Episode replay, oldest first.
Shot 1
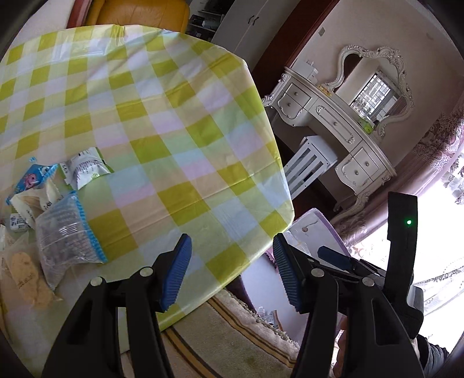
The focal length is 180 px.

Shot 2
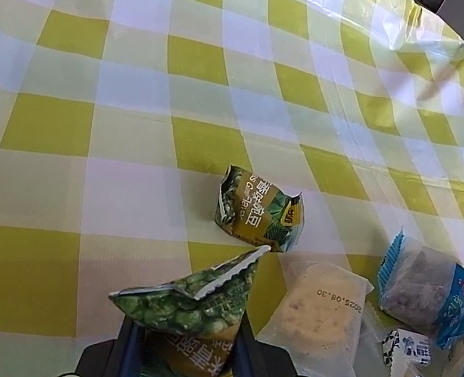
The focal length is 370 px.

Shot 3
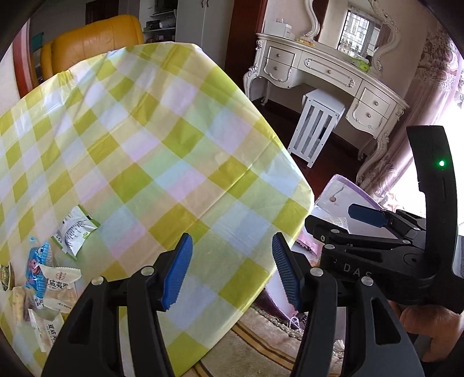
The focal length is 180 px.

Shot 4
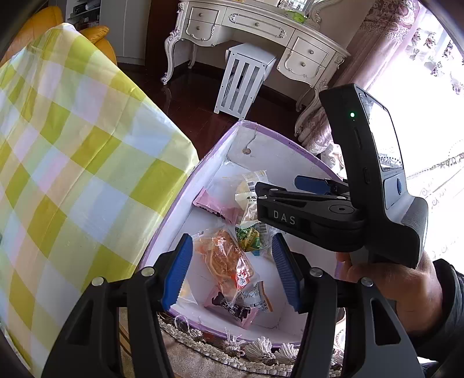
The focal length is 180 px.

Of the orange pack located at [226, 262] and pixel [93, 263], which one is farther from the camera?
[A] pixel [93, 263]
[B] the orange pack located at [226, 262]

[B] the orange pack located at [226, 262]

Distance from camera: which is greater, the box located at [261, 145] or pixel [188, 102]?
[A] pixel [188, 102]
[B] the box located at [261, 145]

[A] pixel [188, 102]

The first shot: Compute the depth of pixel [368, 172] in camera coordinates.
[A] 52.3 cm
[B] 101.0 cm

[B] 101.0 cm

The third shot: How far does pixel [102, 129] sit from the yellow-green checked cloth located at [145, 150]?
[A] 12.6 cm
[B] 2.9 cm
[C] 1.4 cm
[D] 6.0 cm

[A] 12.6 cm

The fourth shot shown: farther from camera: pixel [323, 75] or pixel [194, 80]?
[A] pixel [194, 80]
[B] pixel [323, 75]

[A] pixel [194, 80]

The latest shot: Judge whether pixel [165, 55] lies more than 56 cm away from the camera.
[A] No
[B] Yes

[B] Yes

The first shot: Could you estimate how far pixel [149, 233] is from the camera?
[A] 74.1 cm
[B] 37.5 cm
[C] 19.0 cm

[C] 19.0 cm

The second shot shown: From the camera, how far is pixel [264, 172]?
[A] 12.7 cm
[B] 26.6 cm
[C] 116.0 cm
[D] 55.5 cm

[B] 26.6 cm

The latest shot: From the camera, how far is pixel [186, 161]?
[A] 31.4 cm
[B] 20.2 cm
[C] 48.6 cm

[B] 20.2 cm

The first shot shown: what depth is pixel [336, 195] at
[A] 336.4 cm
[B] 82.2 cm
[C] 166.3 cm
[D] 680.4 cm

[C] 166.3 cm

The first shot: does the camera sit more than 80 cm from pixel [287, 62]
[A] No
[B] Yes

[B] Yes

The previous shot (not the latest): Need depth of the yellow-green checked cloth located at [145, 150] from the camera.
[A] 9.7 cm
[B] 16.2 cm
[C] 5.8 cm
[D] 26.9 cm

[D] 26.9 cm

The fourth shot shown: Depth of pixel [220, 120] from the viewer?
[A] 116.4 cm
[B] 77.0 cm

[A] 116.4 cm

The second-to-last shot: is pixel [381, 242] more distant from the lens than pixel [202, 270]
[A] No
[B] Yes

[A] No

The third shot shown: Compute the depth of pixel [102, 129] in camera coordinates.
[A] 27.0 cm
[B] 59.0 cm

[A] 27.0 cm

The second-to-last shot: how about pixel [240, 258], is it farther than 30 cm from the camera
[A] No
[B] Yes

[A] No

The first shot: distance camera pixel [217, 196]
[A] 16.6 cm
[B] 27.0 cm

[B] 27.0 cm

